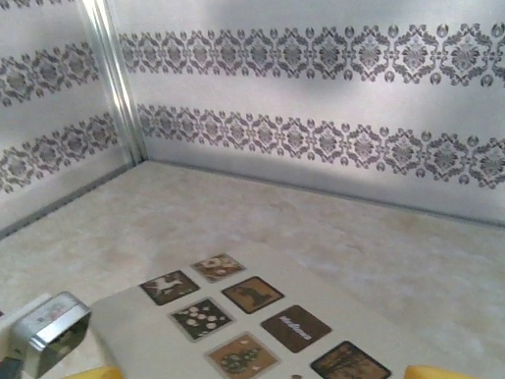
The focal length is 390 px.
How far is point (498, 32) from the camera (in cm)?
44.2
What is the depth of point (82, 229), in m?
0.613
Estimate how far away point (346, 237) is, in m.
0.528
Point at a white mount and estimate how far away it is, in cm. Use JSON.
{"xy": [2, 335], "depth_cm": 20.9}
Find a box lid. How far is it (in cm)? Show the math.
Pixel: (241, 324)
Opposite edges: (106, 358), (445, 358)
Apparent size = 445 - 106 = 339 px
Real size: about 23.0 cm
Depth = focal length * real size / apparent size = 390 * 23.0 / 339 = 26.5 cm
